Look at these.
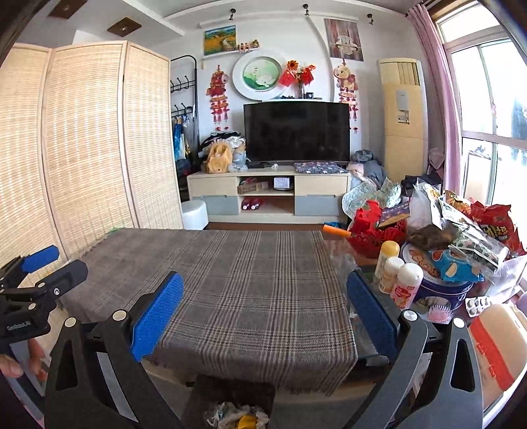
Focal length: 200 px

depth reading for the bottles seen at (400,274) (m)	0.34
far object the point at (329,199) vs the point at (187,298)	point at (329,199)
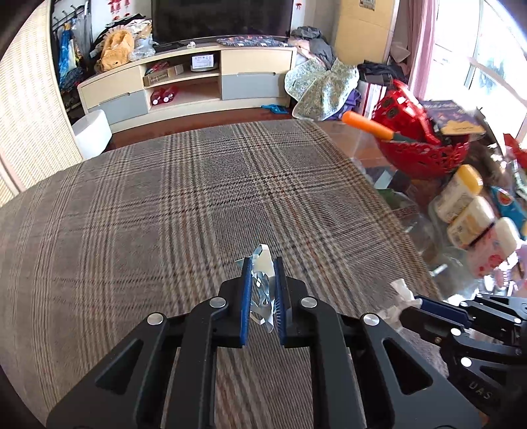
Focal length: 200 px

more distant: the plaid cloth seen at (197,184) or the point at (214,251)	plaid cloth seen at (197,184)
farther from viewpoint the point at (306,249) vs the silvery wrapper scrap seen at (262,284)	point at (306,249)
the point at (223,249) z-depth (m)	0.20
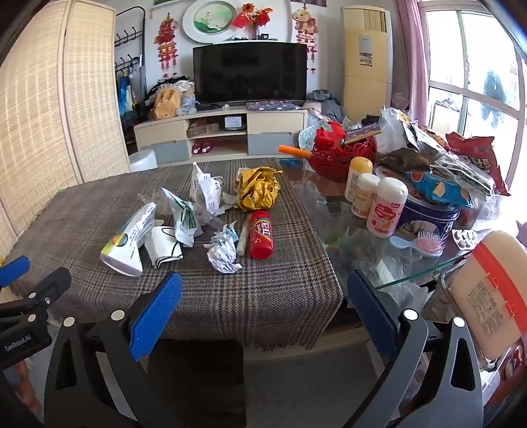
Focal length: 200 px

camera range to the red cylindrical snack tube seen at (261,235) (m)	0.31
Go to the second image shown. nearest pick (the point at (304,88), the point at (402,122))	point at (402,122)
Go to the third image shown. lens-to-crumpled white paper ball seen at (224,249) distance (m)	0.27
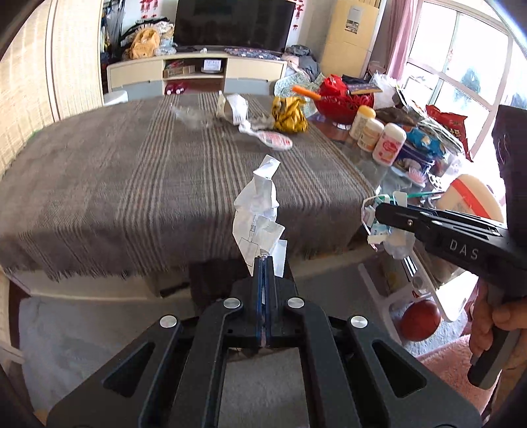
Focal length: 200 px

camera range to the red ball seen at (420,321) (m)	0.43
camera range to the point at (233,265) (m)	0.37
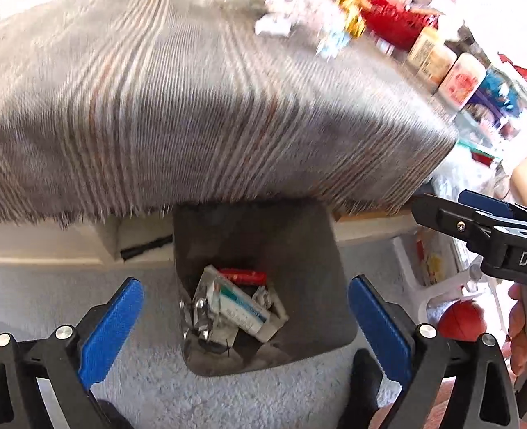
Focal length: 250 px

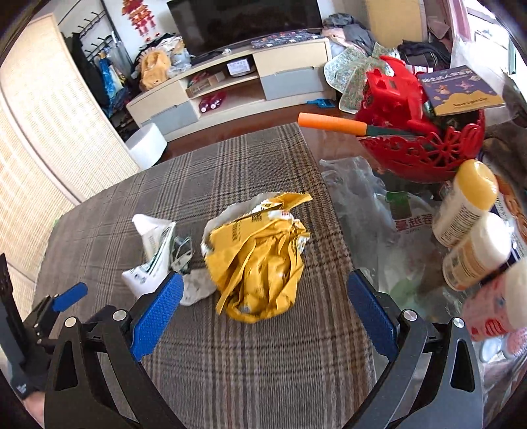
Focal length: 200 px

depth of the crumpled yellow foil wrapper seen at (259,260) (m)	0.16
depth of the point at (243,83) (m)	1.36
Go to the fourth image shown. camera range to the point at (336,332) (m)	0.07
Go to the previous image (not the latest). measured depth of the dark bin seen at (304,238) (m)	0.33
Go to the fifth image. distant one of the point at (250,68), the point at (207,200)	point at (207,200)
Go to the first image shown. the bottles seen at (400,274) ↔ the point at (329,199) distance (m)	1.41
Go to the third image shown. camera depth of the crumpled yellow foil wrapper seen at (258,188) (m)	0.38
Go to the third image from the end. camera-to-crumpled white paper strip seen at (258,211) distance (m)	0.15
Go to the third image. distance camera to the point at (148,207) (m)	0.32
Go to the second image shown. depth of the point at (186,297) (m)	0.16
